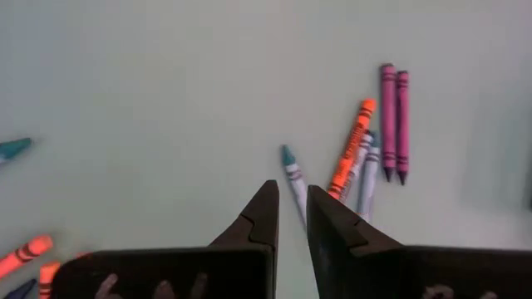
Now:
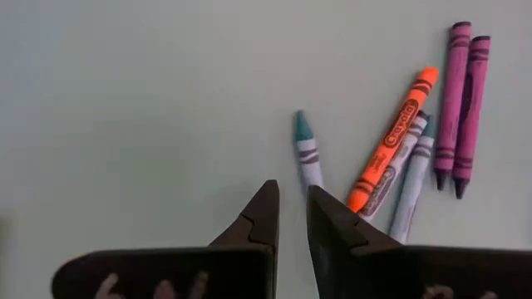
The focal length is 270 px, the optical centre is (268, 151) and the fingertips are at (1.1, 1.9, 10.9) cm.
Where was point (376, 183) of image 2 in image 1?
[343, 185]
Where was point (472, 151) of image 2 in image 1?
[407, 151]
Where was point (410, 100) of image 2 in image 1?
[358, 124]
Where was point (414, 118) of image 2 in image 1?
[362, 136]
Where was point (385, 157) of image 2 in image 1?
[346, 166]
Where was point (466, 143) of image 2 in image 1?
[402, 146]
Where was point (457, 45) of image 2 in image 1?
[386, 80]
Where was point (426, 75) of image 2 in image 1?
[367, 105]
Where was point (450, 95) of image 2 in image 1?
[387, 115]
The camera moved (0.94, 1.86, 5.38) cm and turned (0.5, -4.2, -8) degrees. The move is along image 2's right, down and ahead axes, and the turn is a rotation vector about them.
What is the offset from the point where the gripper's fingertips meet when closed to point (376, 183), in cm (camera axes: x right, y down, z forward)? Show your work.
In image 1: (343, 185)
Lens distortion: small
With the camera's turn undone = (343, 185) rotated by (-0.5, 4.2, 8) degrees = (359, 200)
Shift in x = 359 - 376 = -17 px
Pixels from centre = 359 - 268 = 91 px
Depth = (focal length × move right - pixels from centre × move ahead) / shift = (270 × 0.94 - 91 × 5.38) / (-17) = (253.8 - 489.58) / (-17) = -235.78 / (-17) = 13.9 cm
Right of the camera = (x - centre x) × depth / focal length = (376 - 268) × 13.9 / 270 = 5.6 cm
Down from the camera = (y - centre y) × depth / focal length = (183 - 151) × 13.9 / 270 = 1.6 cm
Offset = (right, down, depth) - fingertips = (5.6, 1.6, 13.9) - (1.1, 1.9, 10.9) = (4.5, -0.3, 3.0) cm
Between the fingers? no
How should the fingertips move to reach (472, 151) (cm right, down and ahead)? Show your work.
In image 1: (407, 151)
Lens distortion: small
With the camera's turn undone = (407, 151) rotated by (-0.5, 4.2, 8) degrees = (431, 175)
Shift in x = 431 - 472 = -41 px
Pixels from centre = 431 - 268 = 163 px
Depth = (focal length × move right - pixels from centre × move ahead) / shift = (270 × 0.94 - 163 × 5.38) / (-41) = (253.8 - 876.94) / (-41) = -623.14 / (-41) = 15.2 cm
Right of the camera ≈ 11.7 cm
Down from the camera ≈ 0.0 cm
Offset = (right, down, depth) - fingertips = (11.7, 0.0, 15.2) - (1.1, 1.9, 10.9) = (10.6, -1.9, 4.3) cm
Between the fingers? no
